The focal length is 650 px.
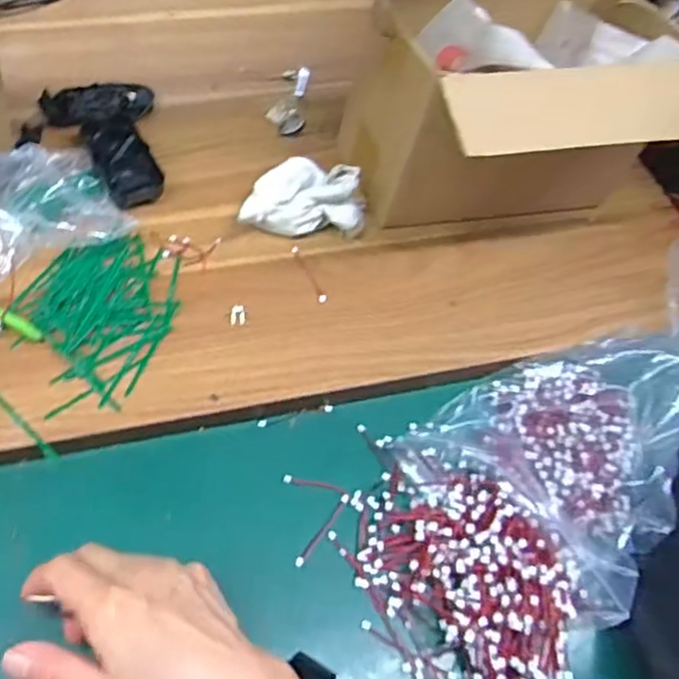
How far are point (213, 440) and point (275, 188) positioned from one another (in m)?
0.221

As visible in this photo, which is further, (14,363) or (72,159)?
(72,159)

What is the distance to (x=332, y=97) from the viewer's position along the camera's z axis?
68.0 cm

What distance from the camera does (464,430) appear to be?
0.535 metres

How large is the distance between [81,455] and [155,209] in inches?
8.92

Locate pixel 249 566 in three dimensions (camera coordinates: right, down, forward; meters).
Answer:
(-0.064, 0.142, 0.452)

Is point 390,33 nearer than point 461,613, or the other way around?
point 461,613

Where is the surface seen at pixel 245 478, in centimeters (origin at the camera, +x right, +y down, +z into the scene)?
(-7.1, 9.4, 47.9)

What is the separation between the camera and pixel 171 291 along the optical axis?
511 mm

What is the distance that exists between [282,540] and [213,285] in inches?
7.64

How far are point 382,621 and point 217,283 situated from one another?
0.257m

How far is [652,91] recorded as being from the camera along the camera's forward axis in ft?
1.751

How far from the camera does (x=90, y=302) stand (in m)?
0.482

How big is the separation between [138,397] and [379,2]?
0.375 meters

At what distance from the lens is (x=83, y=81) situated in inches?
24.27

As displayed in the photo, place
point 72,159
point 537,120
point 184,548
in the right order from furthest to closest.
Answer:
point 72,159
point 537,120
point 184,548

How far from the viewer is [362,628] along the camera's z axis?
1.486 ft

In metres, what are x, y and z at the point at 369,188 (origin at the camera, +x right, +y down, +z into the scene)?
(0.025, -0.141, 0.598)

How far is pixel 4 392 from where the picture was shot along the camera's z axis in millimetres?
433

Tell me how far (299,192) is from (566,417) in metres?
0.263

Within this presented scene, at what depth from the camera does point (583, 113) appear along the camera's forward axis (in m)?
0.505

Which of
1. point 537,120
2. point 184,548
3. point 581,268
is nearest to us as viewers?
point 184,548
